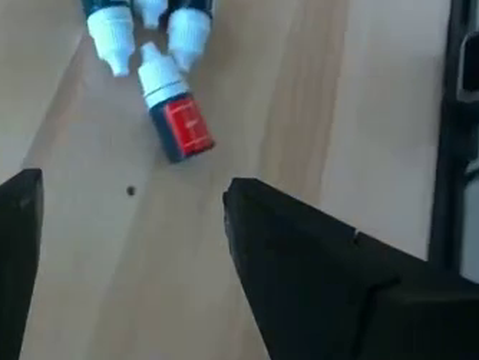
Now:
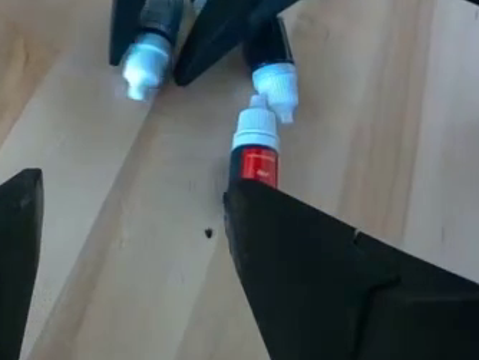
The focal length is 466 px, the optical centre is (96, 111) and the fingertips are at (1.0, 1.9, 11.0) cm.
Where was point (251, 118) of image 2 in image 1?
[161, 71]
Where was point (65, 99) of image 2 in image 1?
out of view
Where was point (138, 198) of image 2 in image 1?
[59, 158]
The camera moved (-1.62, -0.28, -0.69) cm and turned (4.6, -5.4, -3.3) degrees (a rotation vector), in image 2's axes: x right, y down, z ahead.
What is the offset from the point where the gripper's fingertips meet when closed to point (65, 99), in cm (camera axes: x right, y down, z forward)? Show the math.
Same point in image 1: out of view, so can't triangulate
Estimated depth ≈ 19.7 cm
Right of the camera = (x − centre x) × depth ÷ focal length = (65 − 96) × 19.7 ÷ 466 = -1.3 cm
Down from the camera = (y − centre y) × depth ÷ focal length = (99 − 111) × 19.7 ÷ 466 = -0.5 cm
Offset = (right, down, depth) − fingertips = (-1.3, -0.5, 19.7) − (1.0, 1.9, 11.0) = (-2.3, -2.4, 8.7) cm
Between the fingers? no
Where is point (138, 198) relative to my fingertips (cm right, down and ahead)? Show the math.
Same point in image 1: (59, 158)
Lens distortion: small
With the camera's turn undone = (59, 158) rotated by (-4.6, 5.4, 3.3) degrees = (99, 195)
Disparity in x = 99 − 138 = -39 px
Pixels from centre = 99 − 96 = 3 px
Depth = (focal length × move right − pixels from centre × move ahead) ÷ disparity = (466 × (-1.62) − 3 × (-0.69)) ÷ (-39) = (-754.92 − (-2.07)) ÷ (-39) = -752.85 ÷ (-39) = 19.3 cm
Right of the camera = (x − centre x) × depth ÷ focal length = (138 − 96) × 19.3 ÷ 466 = 1.7 cm
Down from the camera = (y − centre y) × depth ÷ focal length = (198 − 111) × 19.3 ÷ 466 = 3.6 cm
Offset = (right, down, depth) − fingertips = (1.7, 3.6, 19.3) − (1.0, 1.9, 11.0) = (0.7, 1.7, 8.3) cm
Between the fingers? no
